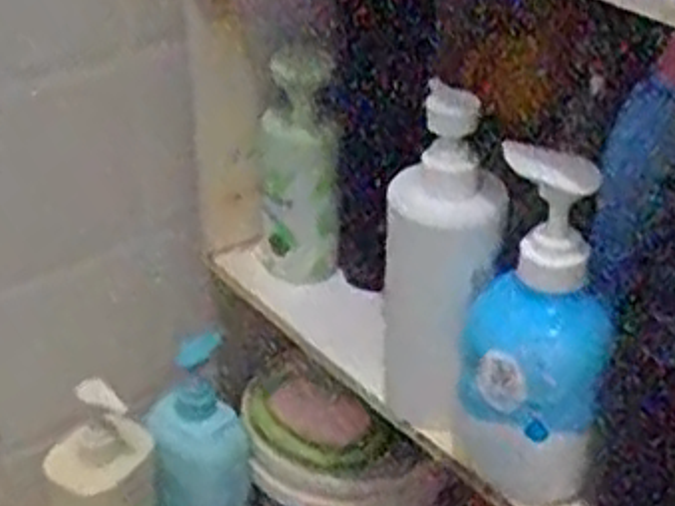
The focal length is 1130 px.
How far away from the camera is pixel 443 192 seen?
64.2 cm

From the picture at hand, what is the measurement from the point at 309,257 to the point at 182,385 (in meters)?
0.154

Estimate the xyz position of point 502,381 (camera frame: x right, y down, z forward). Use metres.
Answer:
(0.090, 0.070, 0.609)

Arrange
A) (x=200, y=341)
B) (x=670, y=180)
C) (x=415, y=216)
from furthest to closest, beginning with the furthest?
(x=200, y=341)
(x=415, y=216)
(x=670, y=180)

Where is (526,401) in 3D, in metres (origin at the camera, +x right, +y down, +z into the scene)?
(0.103, 0.081, 0.610)

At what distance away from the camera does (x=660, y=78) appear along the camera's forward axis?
1.879 feet

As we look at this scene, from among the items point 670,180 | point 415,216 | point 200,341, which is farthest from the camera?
point 200,341

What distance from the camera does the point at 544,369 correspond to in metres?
0.609

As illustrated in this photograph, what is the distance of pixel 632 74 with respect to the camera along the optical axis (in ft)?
1.932

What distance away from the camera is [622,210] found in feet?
1.921

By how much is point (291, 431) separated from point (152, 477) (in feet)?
0.413

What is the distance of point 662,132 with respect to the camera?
577mm

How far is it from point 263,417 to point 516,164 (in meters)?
0.413

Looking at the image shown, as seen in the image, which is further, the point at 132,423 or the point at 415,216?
the point at 132,423

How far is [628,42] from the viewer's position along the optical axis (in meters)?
0.583

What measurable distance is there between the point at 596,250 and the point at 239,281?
1.119 ft

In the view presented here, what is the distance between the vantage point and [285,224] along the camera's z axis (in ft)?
2.767

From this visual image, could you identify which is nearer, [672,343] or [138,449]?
[672,343]

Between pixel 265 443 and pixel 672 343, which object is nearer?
pixel 672 343

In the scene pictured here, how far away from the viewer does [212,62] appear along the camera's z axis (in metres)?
0.828

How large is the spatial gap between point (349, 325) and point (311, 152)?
14.5 centimetres

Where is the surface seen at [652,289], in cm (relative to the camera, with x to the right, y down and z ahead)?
(16.6, 2.0, 59.5)

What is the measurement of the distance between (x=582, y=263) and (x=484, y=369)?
0.077 m
